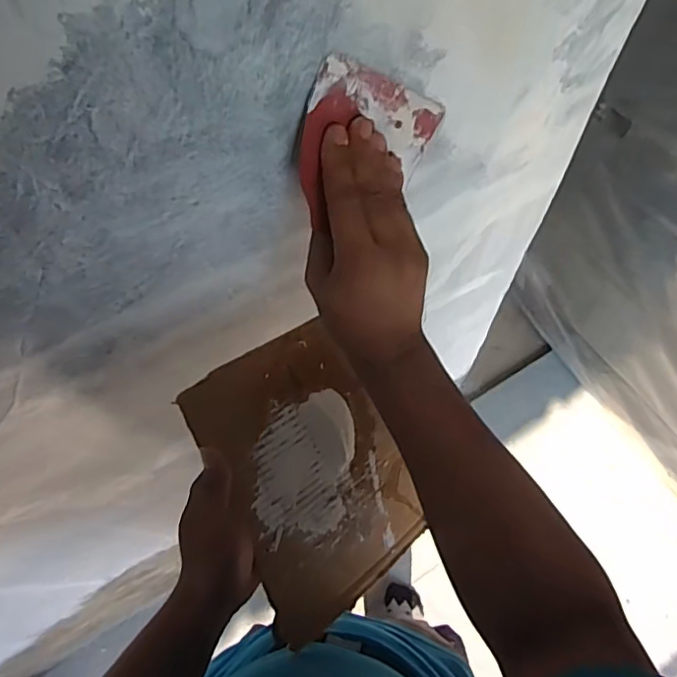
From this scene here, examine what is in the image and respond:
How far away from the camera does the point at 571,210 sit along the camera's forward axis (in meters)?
1.019

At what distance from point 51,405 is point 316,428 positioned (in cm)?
21.3

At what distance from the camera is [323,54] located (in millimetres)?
315

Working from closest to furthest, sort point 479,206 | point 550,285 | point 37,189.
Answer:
point 37,189, point 479,206, point 550,285

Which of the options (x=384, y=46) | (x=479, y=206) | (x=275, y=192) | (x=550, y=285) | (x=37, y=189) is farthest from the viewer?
(x=550, y=285)

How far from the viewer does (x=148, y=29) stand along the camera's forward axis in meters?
0.253

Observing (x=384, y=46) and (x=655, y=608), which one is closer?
(x=384, y=46)

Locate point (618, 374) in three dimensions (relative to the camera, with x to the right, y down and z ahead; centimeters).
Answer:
(64.1, 8.2, 129.1)

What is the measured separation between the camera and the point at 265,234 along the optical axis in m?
0.419

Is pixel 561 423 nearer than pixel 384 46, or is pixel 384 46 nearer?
pixel 384 46

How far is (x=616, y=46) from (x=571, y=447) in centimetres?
121.6

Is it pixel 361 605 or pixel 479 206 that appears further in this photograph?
pixel 361 605

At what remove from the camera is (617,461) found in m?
1.472

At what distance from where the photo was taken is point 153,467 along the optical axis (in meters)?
0.674

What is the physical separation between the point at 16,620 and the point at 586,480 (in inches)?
50.83

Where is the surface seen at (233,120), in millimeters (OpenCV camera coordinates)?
(-59, -123, 320)

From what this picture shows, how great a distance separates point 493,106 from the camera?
444 mm

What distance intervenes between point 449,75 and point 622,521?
4.523 feet

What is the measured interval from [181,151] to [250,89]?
51 mm

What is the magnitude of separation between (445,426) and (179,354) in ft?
0.793

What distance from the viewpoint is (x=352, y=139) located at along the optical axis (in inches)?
14.06

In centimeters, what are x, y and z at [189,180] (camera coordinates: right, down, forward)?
(-8.9, -9.5, 33.8)

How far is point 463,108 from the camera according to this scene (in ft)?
1.389
